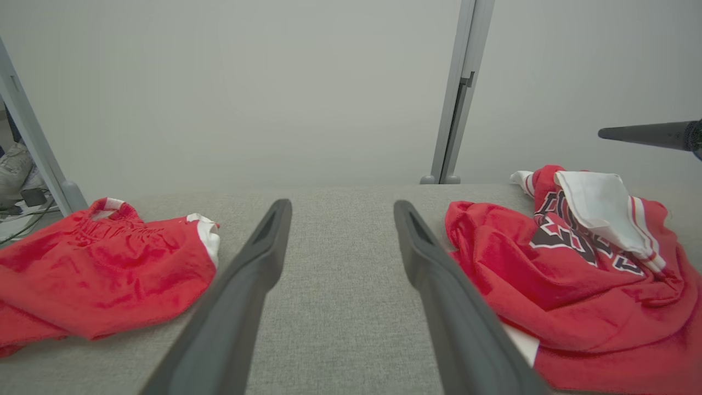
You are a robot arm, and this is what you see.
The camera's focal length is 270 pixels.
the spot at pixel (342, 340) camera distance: 19.7 cm
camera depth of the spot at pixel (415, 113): 65.4 cm
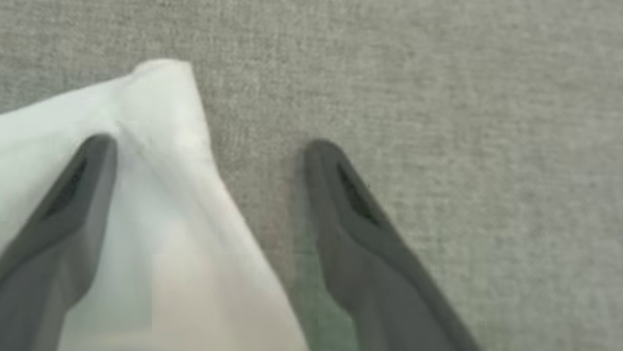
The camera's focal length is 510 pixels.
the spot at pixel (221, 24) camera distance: 10.5 cm
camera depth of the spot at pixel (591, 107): 12.4 cm
